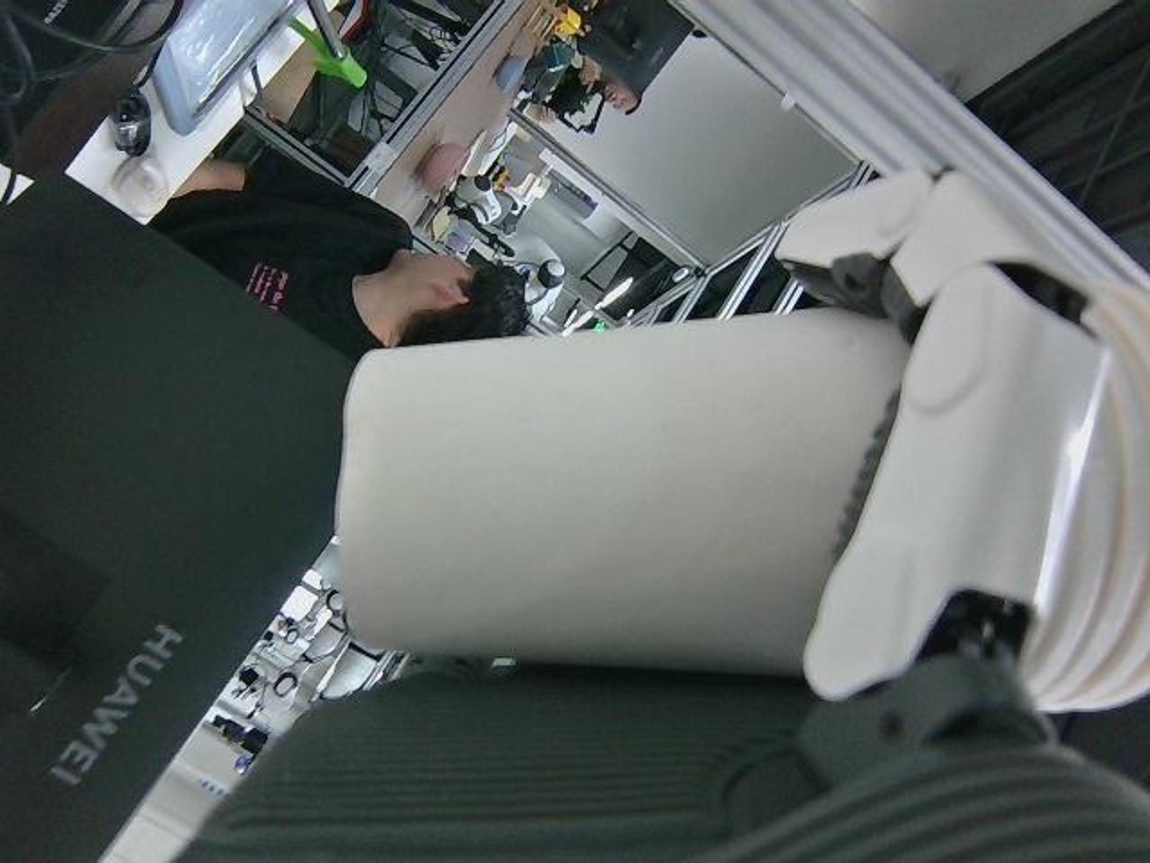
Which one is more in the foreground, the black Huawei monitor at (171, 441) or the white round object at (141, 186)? the black Huawei monitor
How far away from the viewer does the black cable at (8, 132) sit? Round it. 61 centimetres
